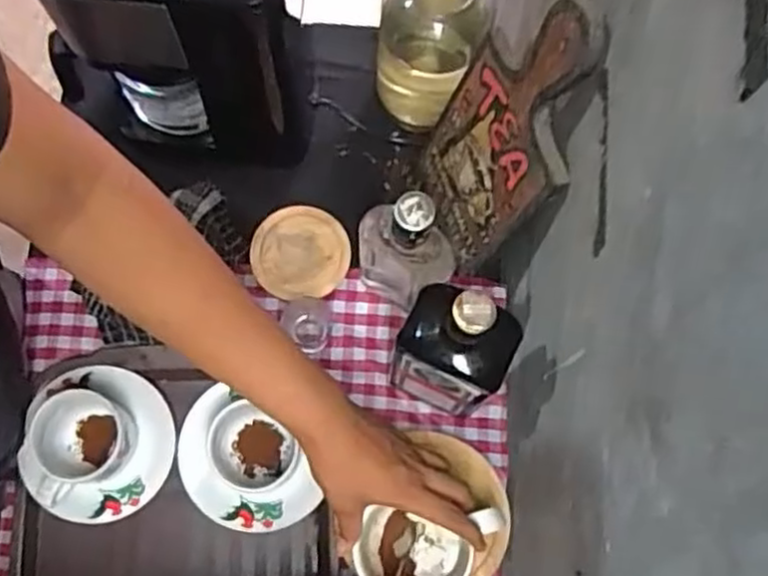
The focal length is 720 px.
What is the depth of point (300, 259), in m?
0.726
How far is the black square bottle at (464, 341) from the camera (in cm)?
59.5
